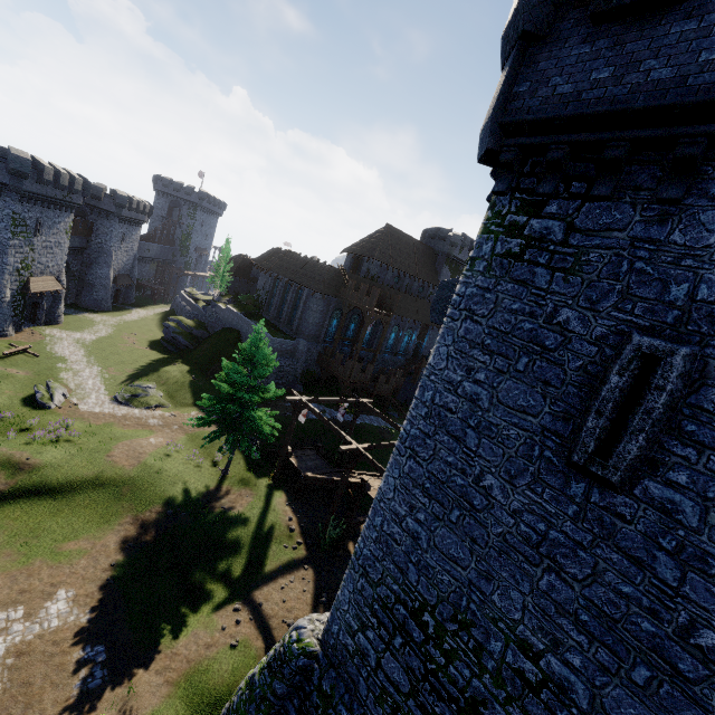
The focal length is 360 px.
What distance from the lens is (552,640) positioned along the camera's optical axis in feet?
20.6

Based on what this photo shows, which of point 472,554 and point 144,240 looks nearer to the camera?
point 472,554

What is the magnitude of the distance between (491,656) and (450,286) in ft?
39.6

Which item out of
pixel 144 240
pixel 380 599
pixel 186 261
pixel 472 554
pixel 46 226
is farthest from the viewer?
pixel 186 261

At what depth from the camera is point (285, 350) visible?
39.4 meters

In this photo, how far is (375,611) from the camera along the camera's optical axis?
9.10 m

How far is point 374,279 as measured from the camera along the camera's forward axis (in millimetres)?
47719

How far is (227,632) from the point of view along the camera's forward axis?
15.0 m

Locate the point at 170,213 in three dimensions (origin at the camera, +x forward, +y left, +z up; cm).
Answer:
(7719, 4040, 3100)

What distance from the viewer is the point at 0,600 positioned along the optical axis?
1392cm

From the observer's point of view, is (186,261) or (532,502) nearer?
(532,502)

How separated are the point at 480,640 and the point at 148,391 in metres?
33.7

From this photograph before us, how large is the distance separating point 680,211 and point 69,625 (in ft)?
72.7

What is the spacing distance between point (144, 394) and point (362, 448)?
23030 mm

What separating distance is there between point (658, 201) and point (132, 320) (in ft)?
204

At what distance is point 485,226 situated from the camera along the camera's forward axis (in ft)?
26.8

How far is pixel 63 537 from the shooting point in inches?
687

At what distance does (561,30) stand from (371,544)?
11989mm

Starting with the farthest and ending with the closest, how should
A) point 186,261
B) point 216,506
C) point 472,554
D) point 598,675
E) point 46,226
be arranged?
1. point 186,261
2. point 46,226
3. point 216,506
4. point 472,554
5. point 598,675

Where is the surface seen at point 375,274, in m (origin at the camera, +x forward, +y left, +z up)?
(48.78, -2.52, 11.36)

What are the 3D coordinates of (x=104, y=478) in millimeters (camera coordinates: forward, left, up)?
(21250, 15041, -7205)

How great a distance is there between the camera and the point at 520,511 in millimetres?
6883

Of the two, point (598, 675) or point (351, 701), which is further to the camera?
point (351, 701)
